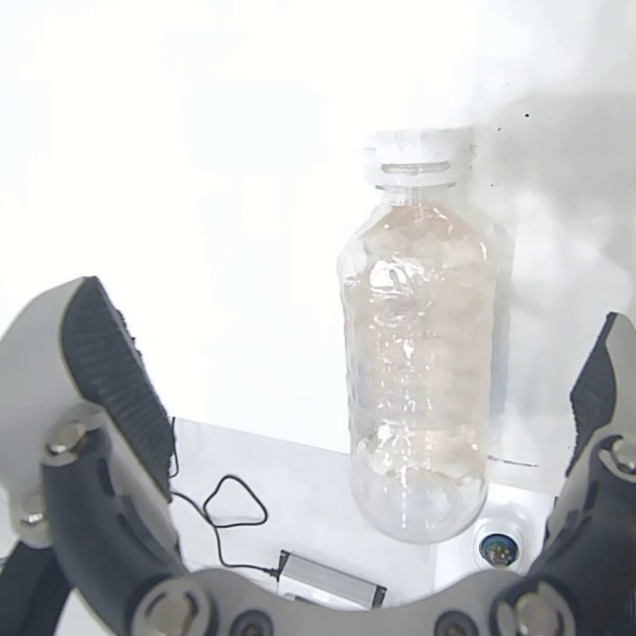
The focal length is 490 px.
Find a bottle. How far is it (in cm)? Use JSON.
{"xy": [415, 272], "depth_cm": 19.2}
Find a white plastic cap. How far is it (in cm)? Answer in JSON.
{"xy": [397, 157], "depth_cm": 18.2}
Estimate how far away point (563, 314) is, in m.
0.226
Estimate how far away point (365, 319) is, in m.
0.199
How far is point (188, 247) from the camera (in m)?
0.266
